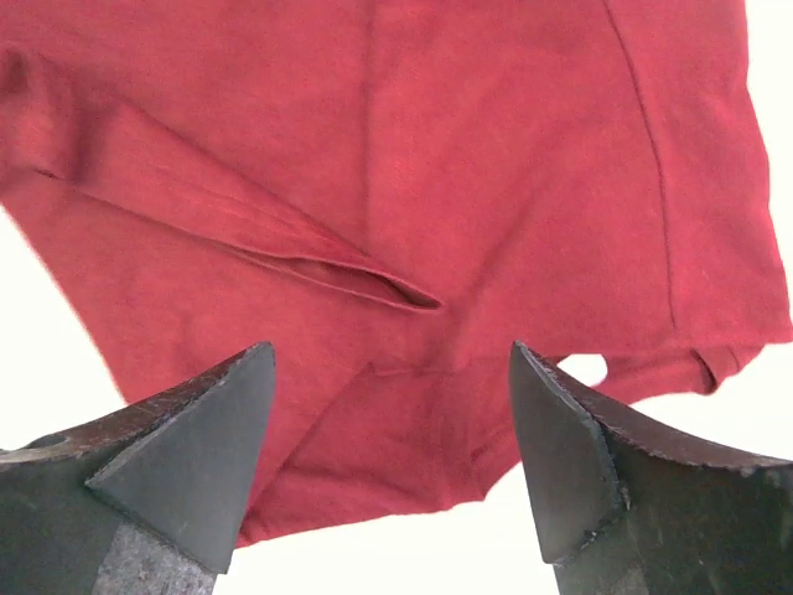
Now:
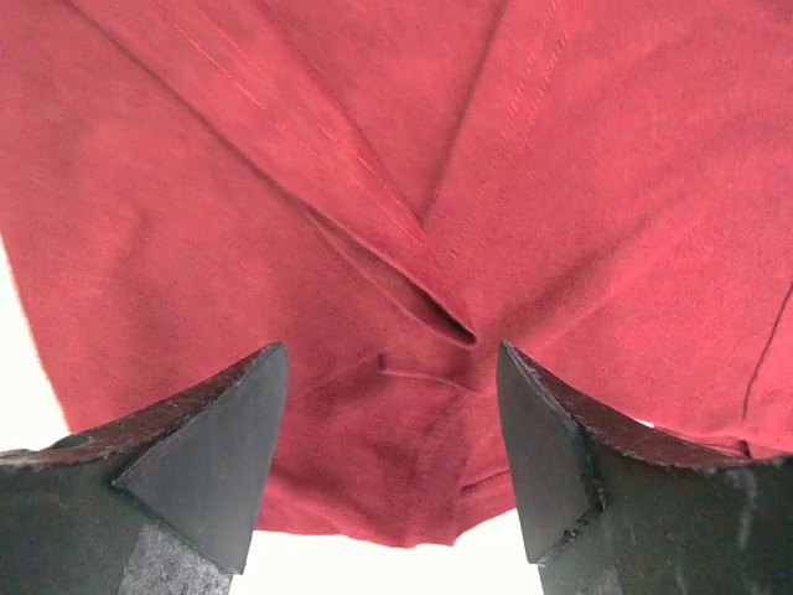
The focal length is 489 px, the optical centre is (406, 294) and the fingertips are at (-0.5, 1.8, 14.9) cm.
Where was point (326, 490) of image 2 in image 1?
[369, 480]
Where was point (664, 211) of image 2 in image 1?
[537, 197]
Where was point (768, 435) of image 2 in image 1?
[701, 336]
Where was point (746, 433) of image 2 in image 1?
[683, 340]
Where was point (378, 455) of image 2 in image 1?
[398, 441]
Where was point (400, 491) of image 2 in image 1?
[425, 467]
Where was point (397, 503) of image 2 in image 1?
[425, 478]
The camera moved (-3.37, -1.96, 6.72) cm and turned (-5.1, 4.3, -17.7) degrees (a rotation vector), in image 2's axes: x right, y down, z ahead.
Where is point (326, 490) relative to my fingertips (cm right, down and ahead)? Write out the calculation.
In image 1: (369, 480)
Lens distortion: small
Without the rotation = (369, 480) rotated by (5.1, -4.3, 17.7) degrees = (286, 409)
Disparity in y = 409 - 490 = -81 px
Pixels from centre = 409 - 294 = 115 px
Depth = (focal length * move down - pixels from centre * move ahead) / disparity = (489 * (-1.96) - 115 * 6.72) / (-81) = (-958.44 - 772.8) / (-81) = -1731.24 / (-81) = 21.4 cm
Right of the camera = (x - centre x) * depth / focal length = (326 - 406) * 21.4 / 489 = -3.5 cm
Down from the camera = (y - centre y) * depth / focal length = (490 - 294) * 21.4 / 489 = 8.6 cm
From the fingertips = (right, down, depth) - fingertips = (-3.5, 8.6, 21.4) - (-0.5, 1.8, 14.9) = (-3.0, 6.8, 6.5) cm
Between the fingers? no
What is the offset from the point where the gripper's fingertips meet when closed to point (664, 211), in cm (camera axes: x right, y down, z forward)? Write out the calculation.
In image 1: (537, 197)
Lens distortion: small
Without the rotation = (537, 197) rotated by (5.1, -4.3, 17.7) degrees = (531, 193)
Disparity in x = 531 - 664 = -133 px
Pixels from centre = 531 - 406 = 125 px
Depth = (focal length * move right - pixels from centre * move ahead) / disparity = (489 * (-3.37) - 125 * 6.72) / (-133) = (-1647.93 - 840) / (-133) = -2487.93 / (-133) = 18.7 cm
Right of the camera = (x - centre x) * depth / focal length = (664 - 406) * 18.7 / 489 = 9.9 cm
Down from the camera = (y - centre y) * depth / focal length = (211 - 294) * 18.7 / 489 = -3.2 cm
From the fingertips = (right, down, depth) - fingertips = (9.9, -3.2, 18.7) - (-0.5, 1.8, 14.9) = (10.4, -5.0, 3.8) cm
Between the fingers? no
